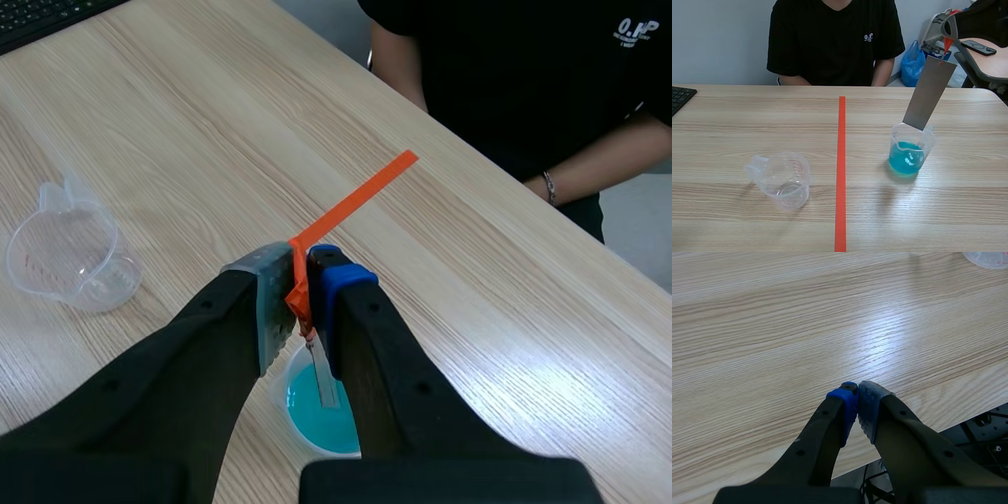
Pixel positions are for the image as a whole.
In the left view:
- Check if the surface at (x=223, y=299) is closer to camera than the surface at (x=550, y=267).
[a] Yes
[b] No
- a
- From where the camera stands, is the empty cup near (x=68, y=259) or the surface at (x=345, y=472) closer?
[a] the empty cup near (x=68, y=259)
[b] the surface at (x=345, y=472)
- b
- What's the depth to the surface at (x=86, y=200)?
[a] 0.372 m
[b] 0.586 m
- a
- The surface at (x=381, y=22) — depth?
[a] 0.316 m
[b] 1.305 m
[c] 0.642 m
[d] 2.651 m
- c
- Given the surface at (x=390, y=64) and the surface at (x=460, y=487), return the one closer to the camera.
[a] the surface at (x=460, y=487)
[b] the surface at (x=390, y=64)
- a
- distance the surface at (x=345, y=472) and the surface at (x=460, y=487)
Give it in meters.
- 0.012 m
